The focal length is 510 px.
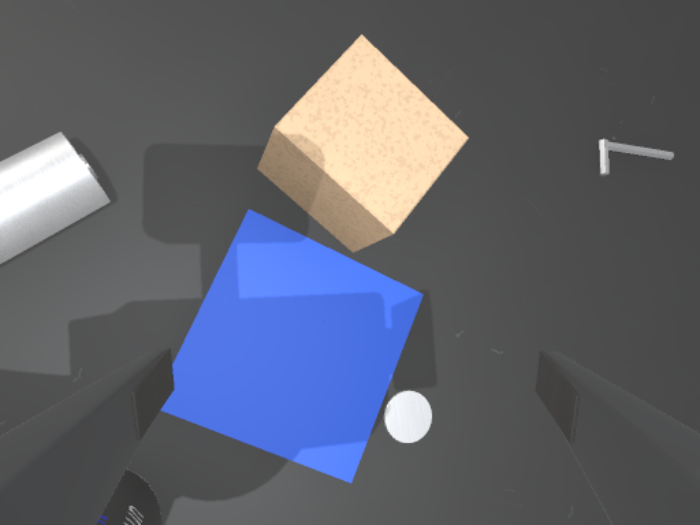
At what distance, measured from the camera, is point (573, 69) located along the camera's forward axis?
31.8 cm

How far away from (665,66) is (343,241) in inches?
10.15

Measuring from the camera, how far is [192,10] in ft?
0.827

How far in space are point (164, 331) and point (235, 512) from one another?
87 mm

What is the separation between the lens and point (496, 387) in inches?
10.88

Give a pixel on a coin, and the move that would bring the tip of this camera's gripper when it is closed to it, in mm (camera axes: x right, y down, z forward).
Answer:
[408, 416], offset (28, 45, 104)

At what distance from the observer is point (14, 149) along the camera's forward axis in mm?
222

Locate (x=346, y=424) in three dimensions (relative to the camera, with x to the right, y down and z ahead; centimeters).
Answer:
(-0.2, 7.7, 24.5)

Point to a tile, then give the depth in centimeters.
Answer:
(293, 349), 24.2 centimeters

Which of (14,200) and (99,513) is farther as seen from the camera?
(14,200)

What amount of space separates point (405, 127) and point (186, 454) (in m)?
0.171

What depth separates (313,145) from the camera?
20.2 cm

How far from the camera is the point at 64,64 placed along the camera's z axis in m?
0.232

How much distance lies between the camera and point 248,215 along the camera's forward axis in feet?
0.798

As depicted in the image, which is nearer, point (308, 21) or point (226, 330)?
point (226, 330)

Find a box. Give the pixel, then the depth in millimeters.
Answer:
(361, 148), 208 millimeters

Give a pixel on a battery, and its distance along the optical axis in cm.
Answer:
[44, 193], 19.5 cm

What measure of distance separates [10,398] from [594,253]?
1.003 ft

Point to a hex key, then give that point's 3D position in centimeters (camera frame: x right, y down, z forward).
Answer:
(626, 149), at (17.1, -6.9, 31.7)

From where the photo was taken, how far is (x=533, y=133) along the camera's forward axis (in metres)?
0.303

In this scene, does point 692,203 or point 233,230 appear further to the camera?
point 692,203

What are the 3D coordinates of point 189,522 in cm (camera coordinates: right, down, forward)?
(-7.0, 11.4, 22.5)
